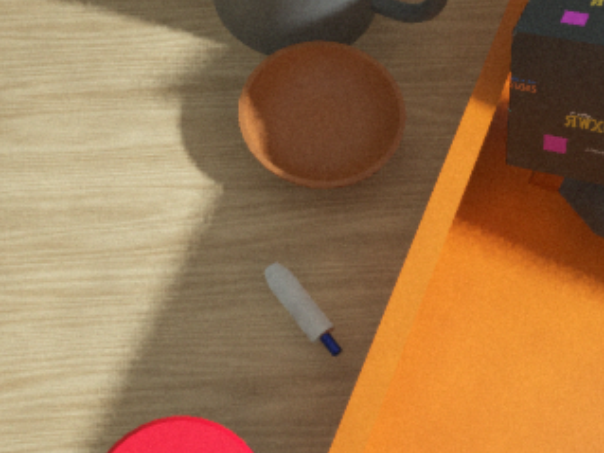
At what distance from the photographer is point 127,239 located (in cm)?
46.1

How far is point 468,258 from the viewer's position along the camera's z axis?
45.9cm

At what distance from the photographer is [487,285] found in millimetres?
454

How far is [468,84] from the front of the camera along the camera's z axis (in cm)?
50.2
